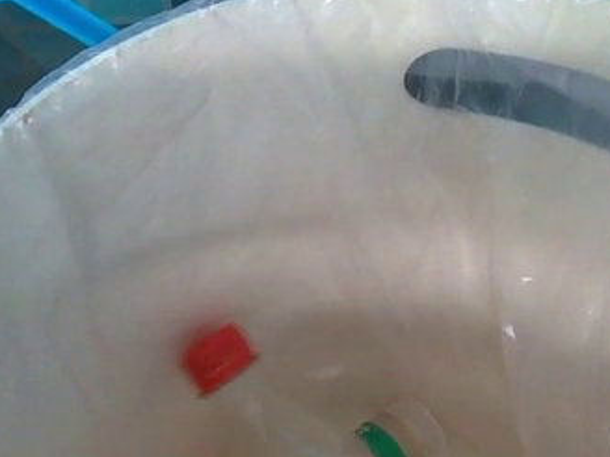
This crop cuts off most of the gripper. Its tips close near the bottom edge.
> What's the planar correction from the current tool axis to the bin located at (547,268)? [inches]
right by 4.2 and down by 3.0
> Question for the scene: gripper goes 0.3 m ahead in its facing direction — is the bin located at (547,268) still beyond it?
no
